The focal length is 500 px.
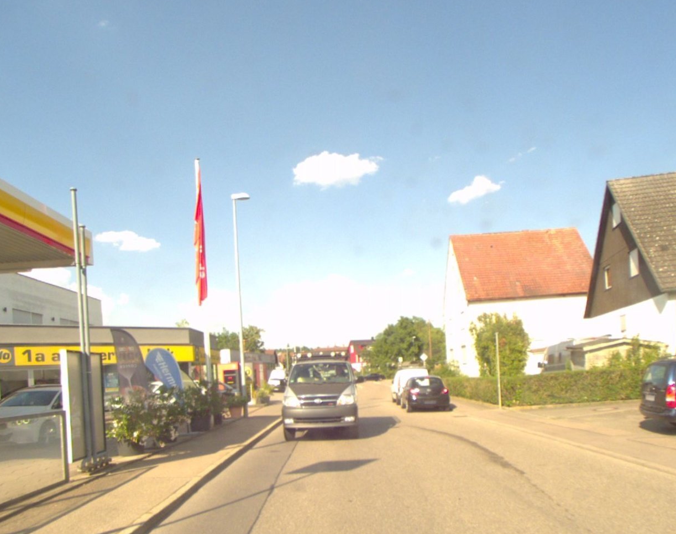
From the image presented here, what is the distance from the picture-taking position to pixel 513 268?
4092 centimetres

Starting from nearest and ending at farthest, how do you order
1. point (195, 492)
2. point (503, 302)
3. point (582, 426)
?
point (195, 492)
point (582, 426)
point (503, 302)

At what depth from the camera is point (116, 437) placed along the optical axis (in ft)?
27.4

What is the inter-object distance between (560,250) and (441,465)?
125ft

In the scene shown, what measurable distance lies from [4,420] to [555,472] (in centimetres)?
1205

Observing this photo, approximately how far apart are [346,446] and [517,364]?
1227 cm

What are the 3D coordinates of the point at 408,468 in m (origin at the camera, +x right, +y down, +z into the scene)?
(1.20, 3.41, 8.05)

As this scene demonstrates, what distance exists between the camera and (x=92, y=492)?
648 cm

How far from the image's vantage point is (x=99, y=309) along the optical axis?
3111 cm

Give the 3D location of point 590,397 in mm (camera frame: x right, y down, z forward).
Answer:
(8779, 4597, 17171)

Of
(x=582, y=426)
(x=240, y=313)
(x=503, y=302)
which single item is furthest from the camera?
(x=503, y=302)

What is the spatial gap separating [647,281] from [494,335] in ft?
22.6

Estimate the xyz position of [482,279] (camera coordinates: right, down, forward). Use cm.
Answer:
(1116, 133, 4012)

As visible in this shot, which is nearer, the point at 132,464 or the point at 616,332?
the point at 132,464

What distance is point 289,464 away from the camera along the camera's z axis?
29.2 feet

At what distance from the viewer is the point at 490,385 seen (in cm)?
1969

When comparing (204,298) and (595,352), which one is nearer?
(204,298)

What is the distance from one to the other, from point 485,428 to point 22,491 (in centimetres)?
1123

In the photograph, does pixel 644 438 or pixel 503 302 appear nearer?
pixel 644 438

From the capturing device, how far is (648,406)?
9679 millimetres

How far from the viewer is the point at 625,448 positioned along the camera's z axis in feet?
29.3

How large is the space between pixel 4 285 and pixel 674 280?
2786 centimetres

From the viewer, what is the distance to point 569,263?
135ft
